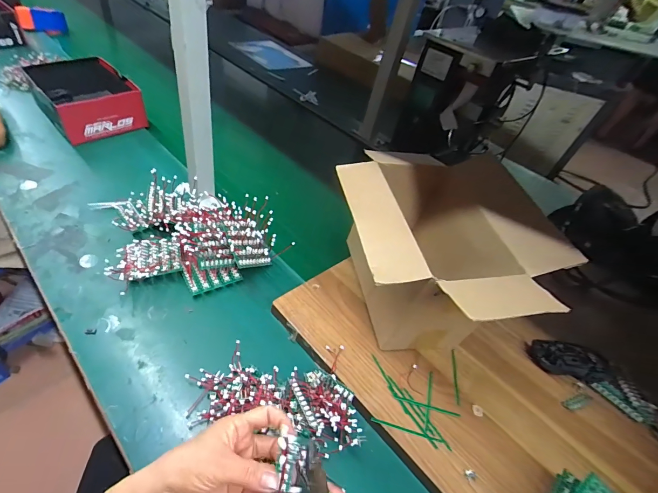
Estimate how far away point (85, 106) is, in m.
0.80
